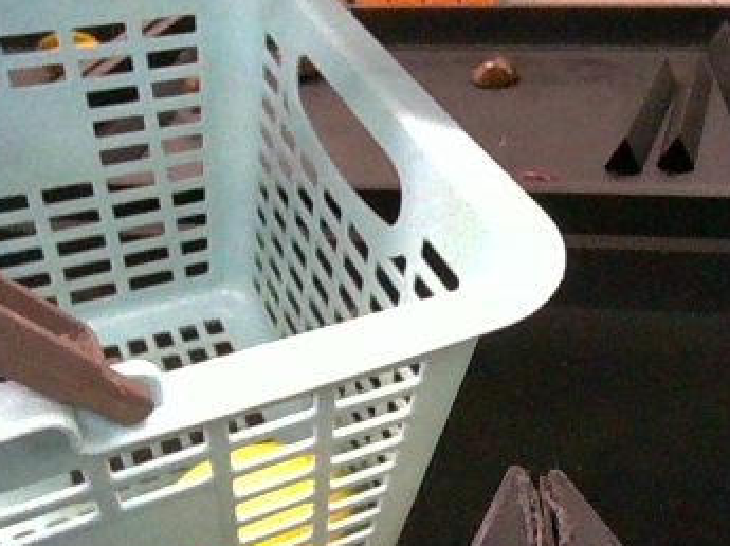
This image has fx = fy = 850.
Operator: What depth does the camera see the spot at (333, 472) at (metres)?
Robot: Maybe 0.263m.
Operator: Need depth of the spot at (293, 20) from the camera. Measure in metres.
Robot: 0.363m.
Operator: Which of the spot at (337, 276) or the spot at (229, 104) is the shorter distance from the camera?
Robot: It's the spot at (337, 276).
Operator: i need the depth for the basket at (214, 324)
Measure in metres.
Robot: About 0.476m from the camera.
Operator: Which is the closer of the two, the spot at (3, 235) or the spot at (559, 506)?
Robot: The spot at (559, 506) is in front.
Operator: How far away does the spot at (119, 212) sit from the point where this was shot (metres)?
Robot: Roughly 0.447m from the viewpoint.
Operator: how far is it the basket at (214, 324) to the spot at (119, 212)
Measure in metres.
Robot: It comes to 0.078m.
